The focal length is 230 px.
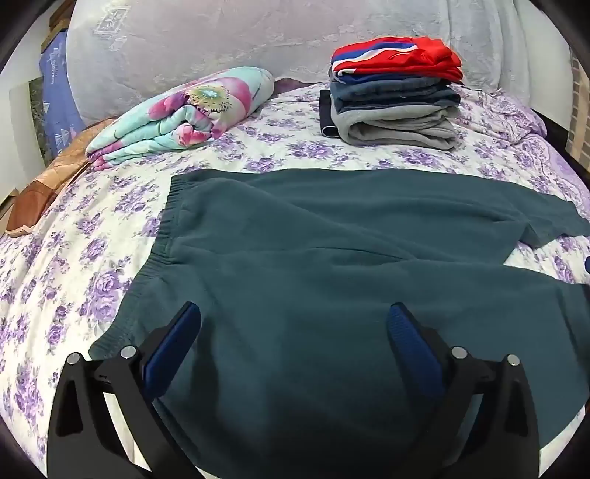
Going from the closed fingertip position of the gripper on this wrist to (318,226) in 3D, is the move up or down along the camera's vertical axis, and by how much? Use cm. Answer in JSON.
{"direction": "up", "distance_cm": 4.6}

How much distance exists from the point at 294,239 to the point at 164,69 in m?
0.86

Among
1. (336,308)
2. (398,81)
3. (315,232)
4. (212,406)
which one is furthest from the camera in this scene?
(398,81)

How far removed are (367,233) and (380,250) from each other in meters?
0.02

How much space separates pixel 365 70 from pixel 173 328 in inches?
14.99

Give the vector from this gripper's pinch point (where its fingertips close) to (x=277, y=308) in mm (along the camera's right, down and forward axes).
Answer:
(-9, 3, -8)

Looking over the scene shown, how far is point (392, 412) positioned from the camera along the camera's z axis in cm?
7.5

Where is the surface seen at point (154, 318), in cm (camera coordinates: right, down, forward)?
(-8.3, 4.6, 11.1)

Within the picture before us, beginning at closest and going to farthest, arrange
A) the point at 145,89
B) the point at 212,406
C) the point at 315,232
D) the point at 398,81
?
the point at 212,406 < the point at 315,232 < the point at 398,81 < the point at 145,89

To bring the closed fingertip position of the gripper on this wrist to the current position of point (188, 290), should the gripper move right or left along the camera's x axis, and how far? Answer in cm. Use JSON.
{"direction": "left", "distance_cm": 6.9}

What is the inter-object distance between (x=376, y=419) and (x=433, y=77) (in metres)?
0.43

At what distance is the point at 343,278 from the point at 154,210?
0.668 ft

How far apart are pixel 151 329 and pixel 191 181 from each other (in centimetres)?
17.0

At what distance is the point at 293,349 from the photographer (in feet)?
0.35

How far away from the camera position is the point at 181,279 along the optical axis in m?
0.14

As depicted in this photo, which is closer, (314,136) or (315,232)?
(315,232)

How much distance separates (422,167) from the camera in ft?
0.85

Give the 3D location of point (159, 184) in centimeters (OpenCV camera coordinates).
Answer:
(-17.9, -7.7, 25.8)

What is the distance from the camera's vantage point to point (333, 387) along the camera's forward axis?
0.09 m

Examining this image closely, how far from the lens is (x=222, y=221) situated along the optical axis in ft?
0.61

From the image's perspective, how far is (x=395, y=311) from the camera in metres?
0.10

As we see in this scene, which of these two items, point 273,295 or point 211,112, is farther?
point 211,112

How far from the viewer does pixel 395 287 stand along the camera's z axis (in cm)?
12.5

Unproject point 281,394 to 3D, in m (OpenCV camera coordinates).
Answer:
(-0.005, 0.072, 0.089)

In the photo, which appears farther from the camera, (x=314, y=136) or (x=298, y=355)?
(x=314, y=136)

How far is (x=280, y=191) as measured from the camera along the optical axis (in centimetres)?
22.9

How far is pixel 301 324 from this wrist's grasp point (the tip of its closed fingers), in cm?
1.8
